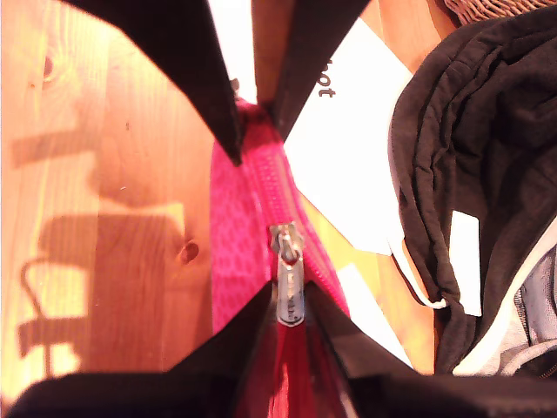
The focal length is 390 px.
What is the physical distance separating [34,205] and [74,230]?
0.03 meters

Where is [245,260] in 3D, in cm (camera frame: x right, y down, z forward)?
(-1.4, 1.8, 14.5)

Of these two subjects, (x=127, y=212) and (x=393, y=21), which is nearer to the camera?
(x=127, y=212)

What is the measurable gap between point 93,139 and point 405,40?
353 millimetres

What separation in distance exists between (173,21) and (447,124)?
1.215 feet

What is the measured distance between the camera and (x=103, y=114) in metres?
0.31

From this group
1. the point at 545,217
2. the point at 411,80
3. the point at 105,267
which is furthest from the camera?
the point at 411,80

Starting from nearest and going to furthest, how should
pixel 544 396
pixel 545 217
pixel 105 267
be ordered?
pixel 544 396 → pixel 105 267 → pixel 545 217

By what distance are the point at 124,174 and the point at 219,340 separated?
244 mm

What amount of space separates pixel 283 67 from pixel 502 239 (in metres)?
0.36

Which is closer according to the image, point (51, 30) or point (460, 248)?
point (51, 30)

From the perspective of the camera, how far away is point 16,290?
25.8cm

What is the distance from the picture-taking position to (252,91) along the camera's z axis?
0.36 meters

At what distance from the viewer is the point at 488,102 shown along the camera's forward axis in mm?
383

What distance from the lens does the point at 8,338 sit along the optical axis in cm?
24.9

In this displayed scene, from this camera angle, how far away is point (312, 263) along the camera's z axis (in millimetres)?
124

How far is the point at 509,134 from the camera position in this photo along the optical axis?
395 mm

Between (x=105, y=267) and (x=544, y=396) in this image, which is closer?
(x=544, y=396)

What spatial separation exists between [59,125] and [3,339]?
0.15 metres

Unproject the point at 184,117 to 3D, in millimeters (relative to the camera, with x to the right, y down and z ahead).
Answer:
(-85, -79, 332)

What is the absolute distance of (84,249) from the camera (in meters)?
0.28

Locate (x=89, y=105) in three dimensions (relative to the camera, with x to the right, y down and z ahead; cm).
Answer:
(-15.1, -8.2, 30.7)

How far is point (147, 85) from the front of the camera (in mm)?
329
